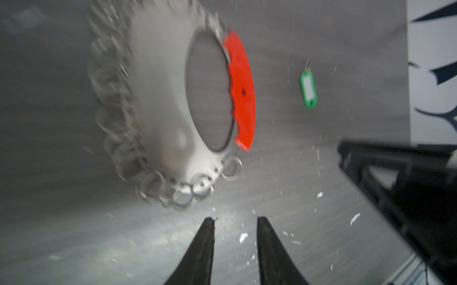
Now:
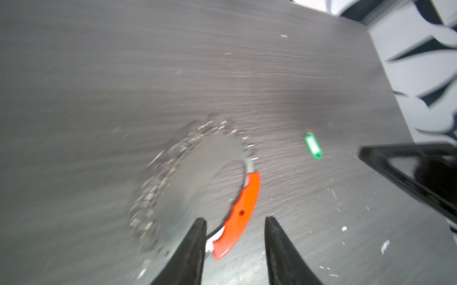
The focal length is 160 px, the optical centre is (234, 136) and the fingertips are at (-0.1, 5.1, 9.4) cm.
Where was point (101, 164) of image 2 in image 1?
out of view
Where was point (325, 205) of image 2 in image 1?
[305, 165]
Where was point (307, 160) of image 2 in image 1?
[297, 105]
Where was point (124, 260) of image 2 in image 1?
out of view
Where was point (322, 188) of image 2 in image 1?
[306, 145]
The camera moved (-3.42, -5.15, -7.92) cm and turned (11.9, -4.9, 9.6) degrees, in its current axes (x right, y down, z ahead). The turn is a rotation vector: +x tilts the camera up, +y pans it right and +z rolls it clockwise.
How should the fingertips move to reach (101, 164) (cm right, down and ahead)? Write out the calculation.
Match in image 1: out of view, so can't triangulate
Depth ≈ 18.3 cm
Right of the camera = (x − centre x) × depth ÷ focal length = (101 − 234) × 18.3 ÷ 160 = -15.2 cm
Down from the camera = (y − centre y) × depth ÷ focal length = (164 − 136) × 18.3 ÷ 160 = 3.2 cm
From the fingertips = (right, down, depth) − fingertips = (-15.2, 3.2, 18.3) − (-0.1, 5.1, 9.4) = (-15.1, -1.9, 8.9) cm
If I closed now, would that point be between the fingertips? no
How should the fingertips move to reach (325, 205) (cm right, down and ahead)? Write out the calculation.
Match in image 1: (305, 165)
Lens distortion: small, but non-square pixels can throw off triangulation
Depth ≈ 28.6 cm
Right of the camera ≈ 16.4 cm
Down from the camera ≈ 11.6 cm
From the fingertips = (right, down, depth) − fingertips = (16.4, 11.6, 28.6) − (-0.1, 5.1, 9.4) = (16.5, 6.5, 19.2) cm
If I closed now, would that point be between the fingertips? no
